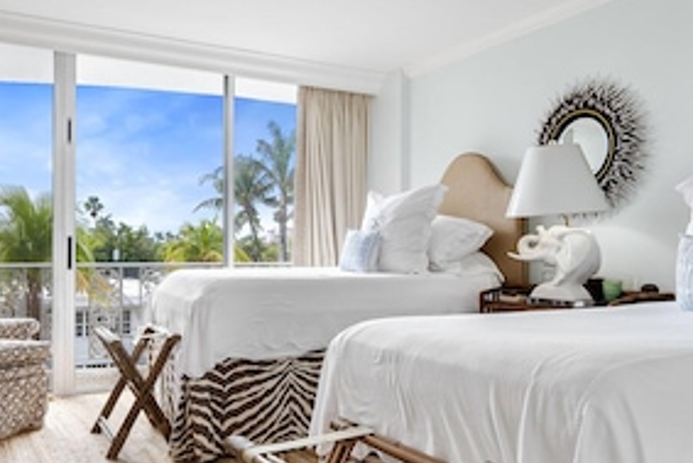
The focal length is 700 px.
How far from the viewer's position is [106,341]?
3.59 metres

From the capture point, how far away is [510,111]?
4494mm

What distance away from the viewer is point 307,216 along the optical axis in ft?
17.9

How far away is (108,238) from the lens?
6177 millimetres

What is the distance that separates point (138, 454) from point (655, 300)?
2.61 meters

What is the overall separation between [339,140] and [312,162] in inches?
12.0

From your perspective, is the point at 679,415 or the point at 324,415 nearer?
the point at 679,415

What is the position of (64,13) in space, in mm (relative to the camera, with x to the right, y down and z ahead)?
(-1695, -1302, 4206)

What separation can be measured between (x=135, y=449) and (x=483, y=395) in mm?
2546

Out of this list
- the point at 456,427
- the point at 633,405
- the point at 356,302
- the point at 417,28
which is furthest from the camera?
the point at 417,28

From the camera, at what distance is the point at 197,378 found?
11.0 feet

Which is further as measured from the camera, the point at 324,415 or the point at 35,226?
the point at 35,226

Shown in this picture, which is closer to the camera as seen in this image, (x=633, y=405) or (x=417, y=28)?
(x=633, y=405)

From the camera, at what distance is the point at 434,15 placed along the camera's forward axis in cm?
429

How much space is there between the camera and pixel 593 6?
12.8 feet

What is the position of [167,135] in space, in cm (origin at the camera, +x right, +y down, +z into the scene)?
(-192, -101, 750)

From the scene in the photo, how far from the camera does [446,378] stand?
5.41 ft

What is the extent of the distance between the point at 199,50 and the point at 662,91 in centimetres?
294

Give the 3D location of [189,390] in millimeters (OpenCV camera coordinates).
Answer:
(-758, 770, 3329)

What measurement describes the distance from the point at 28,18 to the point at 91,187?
238 cm

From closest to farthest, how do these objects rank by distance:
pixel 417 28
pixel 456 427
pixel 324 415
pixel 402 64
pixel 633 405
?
1. pixel 633 405
2. pixel 456 427
3. pixel 324 415
4. pixel 417 28
5. pixel 402 64

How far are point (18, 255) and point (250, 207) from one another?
1.93 meters

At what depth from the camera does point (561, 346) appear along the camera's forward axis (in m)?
1.57
